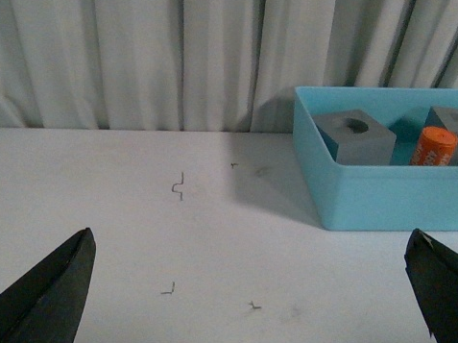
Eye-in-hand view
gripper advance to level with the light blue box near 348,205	11.2 inches.
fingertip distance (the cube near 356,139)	17.3 inches.
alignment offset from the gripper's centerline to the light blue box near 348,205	Right 6.2 inches, down 8.3 inches.
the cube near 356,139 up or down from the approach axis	Down.
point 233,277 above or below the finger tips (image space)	Below.
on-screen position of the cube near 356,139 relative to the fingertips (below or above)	Above.
